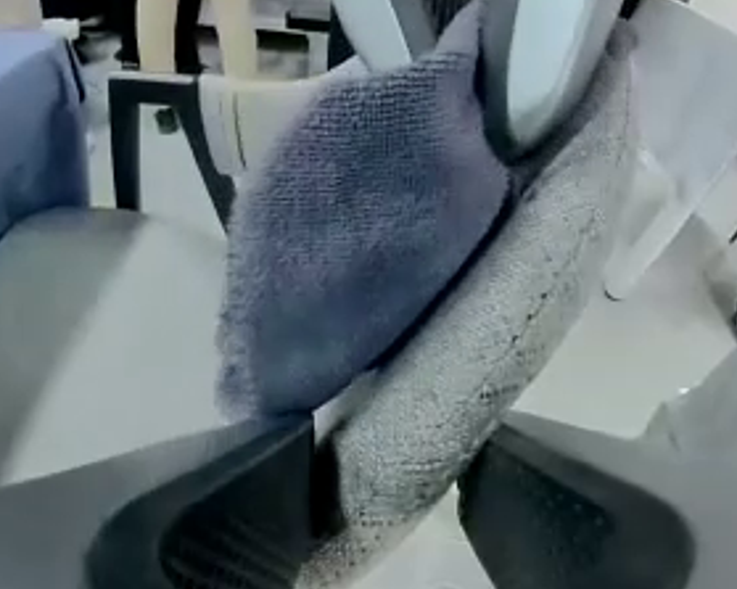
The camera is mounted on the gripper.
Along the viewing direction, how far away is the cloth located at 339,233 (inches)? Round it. Depth: 4 inches.
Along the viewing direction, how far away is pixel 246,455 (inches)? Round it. Depth: 3 inches.
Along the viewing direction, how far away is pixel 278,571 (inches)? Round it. Depth: 3 inches.
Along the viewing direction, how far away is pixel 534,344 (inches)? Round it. Depth: 3 inches.
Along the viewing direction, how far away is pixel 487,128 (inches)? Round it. Depth: 3 inches.
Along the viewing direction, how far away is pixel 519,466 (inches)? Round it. Depth: 3 inches.
